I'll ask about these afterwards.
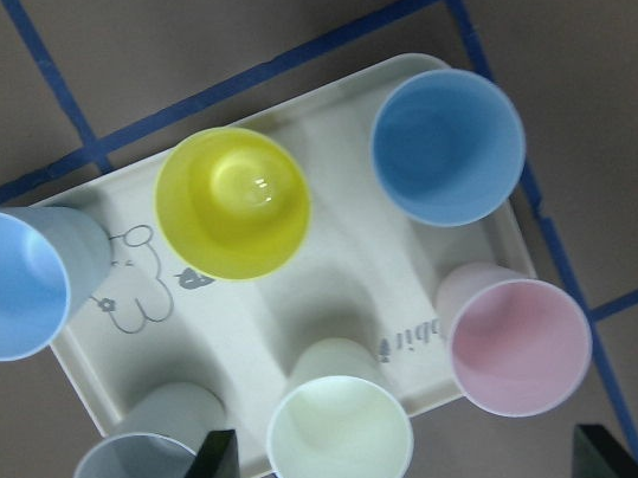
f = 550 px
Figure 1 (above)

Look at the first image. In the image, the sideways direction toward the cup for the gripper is left.
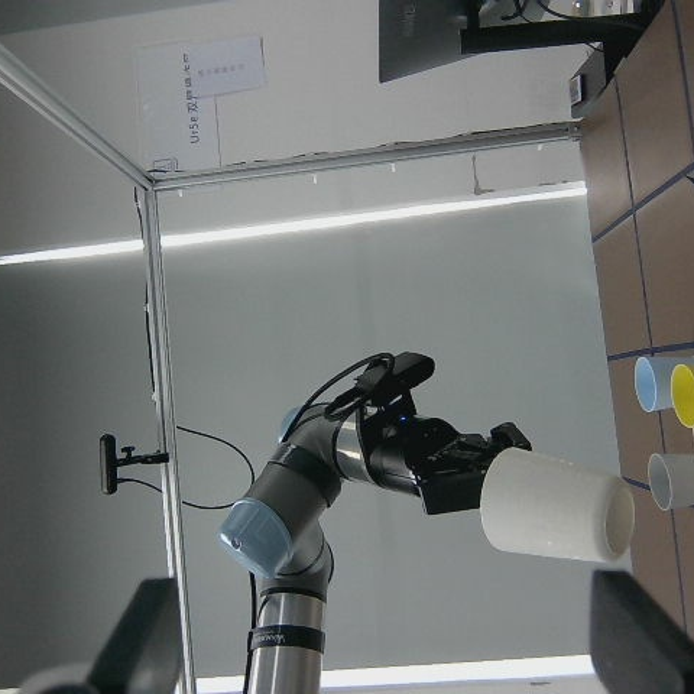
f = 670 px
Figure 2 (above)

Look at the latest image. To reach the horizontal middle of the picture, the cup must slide left.
